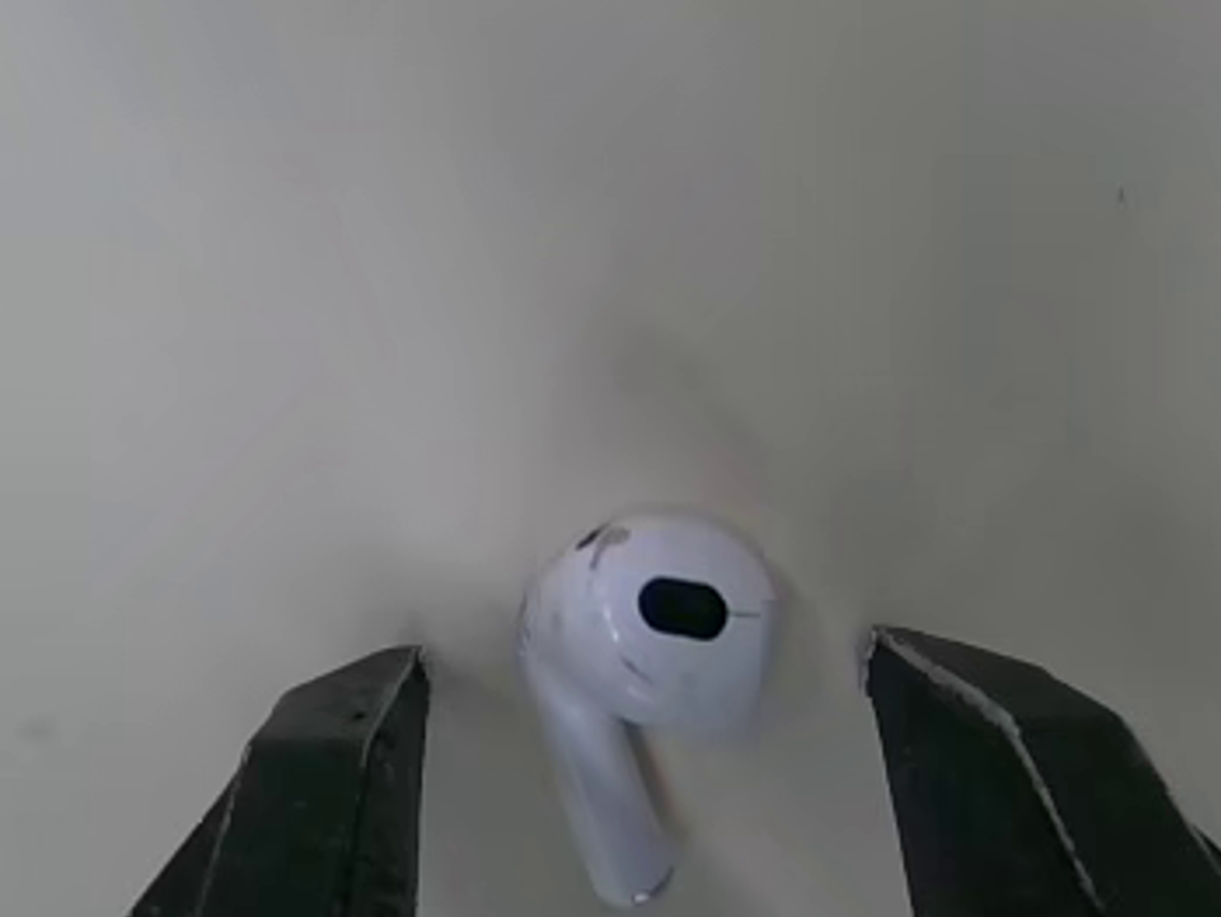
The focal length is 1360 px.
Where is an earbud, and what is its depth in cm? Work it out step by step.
Position in the image: (650, 622)
Edges: (565, 801), (706, 524)
Size in pixels = √((706 − 565)² + (801 − 524)²) = 311 px
Real size ≈ 2.4 cm
Depth = focal length × real size / size in pixels = 1360 × 2.4 / 311 = 10.5 cm
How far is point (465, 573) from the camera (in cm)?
10.1
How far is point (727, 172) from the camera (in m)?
0.092
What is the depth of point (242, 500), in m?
0.101
